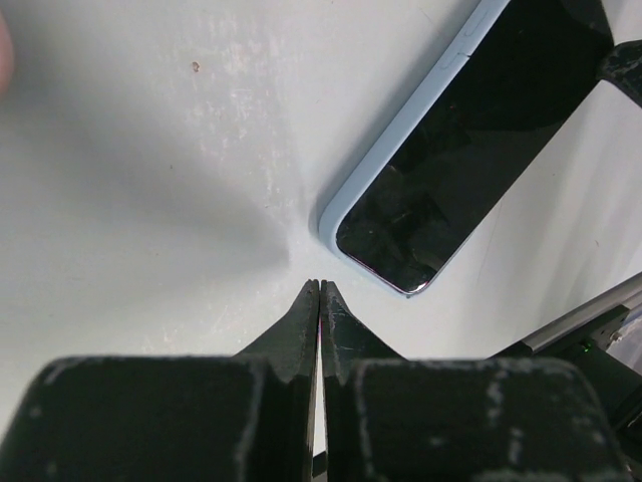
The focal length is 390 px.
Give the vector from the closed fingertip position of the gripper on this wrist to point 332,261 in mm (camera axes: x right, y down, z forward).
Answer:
(6, -8, 23)

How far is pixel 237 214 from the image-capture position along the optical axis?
5.43 inches

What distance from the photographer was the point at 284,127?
0.431ft

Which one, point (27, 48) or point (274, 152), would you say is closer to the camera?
point (27, 48)

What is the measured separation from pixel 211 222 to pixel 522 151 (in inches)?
5.75

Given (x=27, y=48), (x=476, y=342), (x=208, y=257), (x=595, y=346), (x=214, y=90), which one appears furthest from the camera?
(x=595, y=346)

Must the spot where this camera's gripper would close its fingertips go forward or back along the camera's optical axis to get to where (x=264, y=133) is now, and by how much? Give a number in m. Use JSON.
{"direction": "back", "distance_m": 0.021}

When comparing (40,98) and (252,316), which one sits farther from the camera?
(252,316)

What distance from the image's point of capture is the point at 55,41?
9.3 centimetres

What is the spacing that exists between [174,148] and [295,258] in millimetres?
65

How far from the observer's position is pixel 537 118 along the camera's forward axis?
0.585 ft

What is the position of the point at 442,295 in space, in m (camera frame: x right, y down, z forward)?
(0.071, 0.033, 0.234)

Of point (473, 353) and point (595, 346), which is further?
point (595, 346)

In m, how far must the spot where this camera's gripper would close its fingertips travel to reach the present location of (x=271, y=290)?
0.024

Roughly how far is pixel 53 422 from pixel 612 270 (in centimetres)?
44.5

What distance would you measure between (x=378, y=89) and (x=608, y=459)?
0.133 m

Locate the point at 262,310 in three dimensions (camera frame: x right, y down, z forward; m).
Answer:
(-0.026, 0.030, 0.166)

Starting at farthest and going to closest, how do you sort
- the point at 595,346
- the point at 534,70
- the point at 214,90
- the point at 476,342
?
the point at 595,346, the point at 476,342, the point at 534,70, the point at 214,90

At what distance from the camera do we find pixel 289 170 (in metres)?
0.140

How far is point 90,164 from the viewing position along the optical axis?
0.108 m

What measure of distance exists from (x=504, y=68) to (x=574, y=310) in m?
0.302

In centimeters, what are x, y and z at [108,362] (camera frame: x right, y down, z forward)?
(-1.9, 1.1, 3.4)

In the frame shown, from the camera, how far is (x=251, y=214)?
5.54 inches

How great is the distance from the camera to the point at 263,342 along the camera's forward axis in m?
0.088

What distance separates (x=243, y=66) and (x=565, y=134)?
0.614ft

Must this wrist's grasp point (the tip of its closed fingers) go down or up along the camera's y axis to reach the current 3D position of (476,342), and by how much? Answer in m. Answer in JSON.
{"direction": "down", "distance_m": 0.059}

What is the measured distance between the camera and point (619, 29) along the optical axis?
0.641 ft
